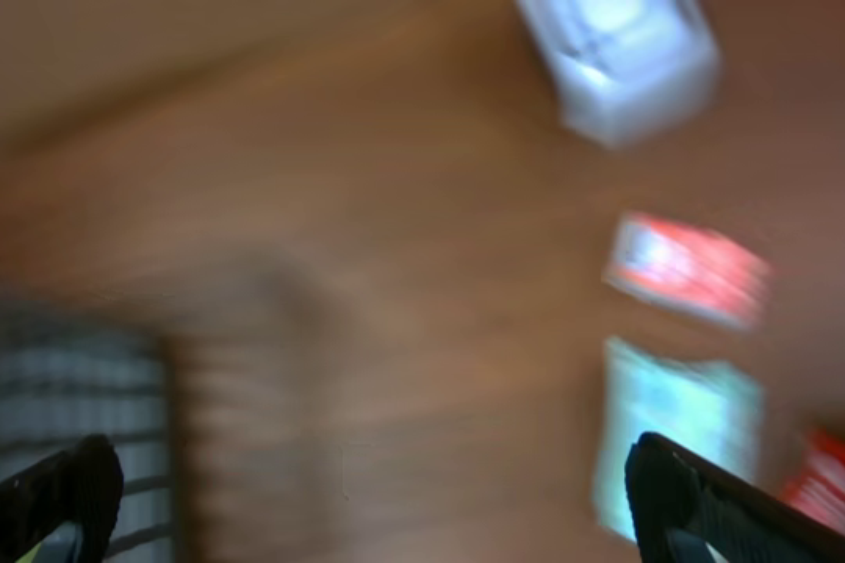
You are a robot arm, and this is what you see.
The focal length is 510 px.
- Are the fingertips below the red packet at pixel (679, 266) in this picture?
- Yes.
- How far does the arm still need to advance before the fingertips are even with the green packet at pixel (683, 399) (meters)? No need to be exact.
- Around 0.20 m forward.
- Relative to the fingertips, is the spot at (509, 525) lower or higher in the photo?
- In the photo, the spot at (509, 525) appears lower than the fingertips.
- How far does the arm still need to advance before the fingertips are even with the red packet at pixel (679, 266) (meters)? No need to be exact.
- Around 0.25 m forward.
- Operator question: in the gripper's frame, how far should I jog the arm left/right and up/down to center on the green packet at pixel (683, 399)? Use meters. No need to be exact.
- The gripper should go 0.20 m to the right and 0.14 m down.
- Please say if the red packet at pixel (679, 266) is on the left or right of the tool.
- Right!
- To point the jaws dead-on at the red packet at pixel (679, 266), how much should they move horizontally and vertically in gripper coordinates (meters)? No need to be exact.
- In the tool frame, pointing the fingers straight at the red packet at pixel (679, 266) calls for a shift of 0.21 m to the right and 0.07 m down.
